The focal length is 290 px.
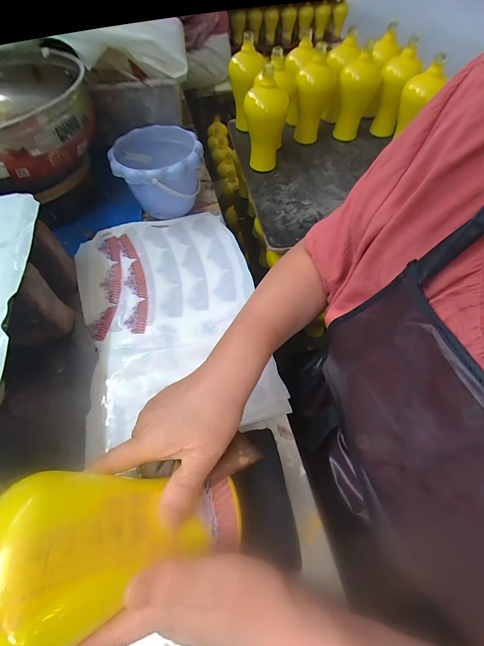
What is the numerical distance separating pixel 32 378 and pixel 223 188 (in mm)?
1001

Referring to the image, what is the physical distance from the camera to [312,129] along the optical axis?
934mm

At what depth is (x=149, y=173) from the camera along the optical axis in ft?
1.53

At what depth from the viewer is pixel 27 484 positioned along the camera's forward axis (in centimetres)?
20.8

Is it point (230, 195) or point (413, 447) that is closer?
point (413, 447)

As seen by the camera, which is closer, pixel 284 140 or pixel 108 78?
pixel 108 78

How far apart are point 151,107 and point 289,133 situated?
454 millimetres

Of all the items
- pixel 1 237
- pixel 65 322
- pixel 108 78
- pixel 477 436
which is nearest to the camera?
pixel 477 436

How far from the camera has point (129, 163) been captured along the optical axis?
1.790ft

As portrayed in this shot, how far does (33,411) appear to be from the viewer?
1.278 ft

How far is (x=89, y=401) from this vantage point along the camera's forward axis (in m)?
0.39

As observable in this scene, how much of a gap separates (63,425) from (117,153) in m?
0.45

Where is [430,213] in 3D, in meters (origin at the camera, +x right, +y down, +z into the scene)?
(0.132, -0.077, 0.205)

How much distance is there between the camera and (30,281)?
0.36 metres

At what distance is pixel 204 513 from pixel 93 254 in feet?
1.50

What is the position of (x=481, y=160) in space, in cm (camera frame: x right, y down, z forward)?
(14.6, -9.8, 17.8)

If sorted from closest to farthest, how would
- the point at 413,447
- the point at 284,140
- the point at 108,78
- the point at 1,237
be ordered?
the point at 413,447 < the point at 1,237 < the point at 108,78 < the point at 284,140

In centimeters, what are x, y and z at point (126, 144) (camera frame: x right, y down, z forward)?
(-21.2, -32.5, 53.7)

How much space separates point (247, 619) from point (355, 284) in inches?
10.14

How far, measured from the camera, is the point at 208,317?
1.482ft

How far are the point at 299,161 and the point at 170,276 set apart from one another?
0.63 metres

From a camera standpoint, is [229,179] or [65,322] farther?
[229,179]

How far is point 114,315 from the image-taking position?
458 mm
